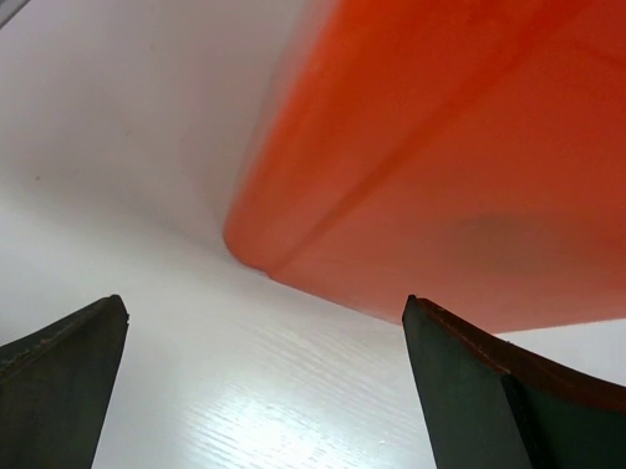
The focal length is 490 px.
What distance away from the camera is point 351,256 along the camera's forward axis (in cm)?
28.9

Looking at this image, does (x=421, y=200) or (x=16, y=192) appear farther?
(x=16, y=192)

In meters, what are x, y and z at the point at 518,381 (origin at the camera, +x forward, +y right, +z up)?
(0.084, 0.035, -0.025)

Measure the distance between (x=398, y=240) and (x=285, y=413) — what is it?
0.531 feet

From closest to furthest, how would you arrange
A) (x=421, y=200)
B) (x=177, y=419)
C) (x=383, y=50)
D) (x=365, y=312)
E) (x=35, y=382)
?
(x=35, y=382) < (x=383, y=50) < (x=421, y=200) < (x=177, y=419) < (x=365, y=312)

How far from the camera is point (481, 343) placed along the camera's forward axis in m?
0.105

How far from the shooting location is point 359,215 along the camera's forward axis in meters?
0.239

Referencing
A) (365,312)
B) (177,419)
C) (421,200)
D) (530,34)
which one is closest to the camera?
(530,34)

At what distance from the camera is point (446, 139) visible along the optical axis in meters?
0.174

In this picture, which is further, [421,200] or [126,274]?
[126,274]

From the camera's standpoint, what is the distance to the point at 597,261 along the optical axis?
0.732ft

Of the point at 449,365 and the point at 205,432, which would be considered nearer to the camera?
the point at 449,365

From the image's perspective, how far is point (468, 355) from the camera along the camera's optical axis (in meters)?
0.101

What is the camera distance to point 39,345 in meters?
0.100

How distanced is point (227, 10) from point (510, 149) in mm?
353

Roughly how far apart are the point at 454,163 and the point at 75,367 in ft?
0.468

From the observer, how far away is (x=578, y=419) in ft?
0.213

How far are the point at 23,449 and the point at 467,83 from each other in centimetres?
14.6

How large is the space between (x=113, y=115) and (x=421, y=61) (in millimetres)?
289

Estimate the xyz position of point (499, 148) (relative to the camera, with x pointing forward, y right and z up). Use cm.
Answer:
(17.1, 6.3, 2.9)

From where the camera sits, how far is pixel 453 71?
0.482ft

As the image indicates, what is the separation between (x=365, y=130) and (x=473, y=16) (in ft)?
0.196

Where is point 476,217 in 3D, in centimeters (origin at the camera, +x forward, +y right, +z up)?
(21.3, 7.0, 0.7)
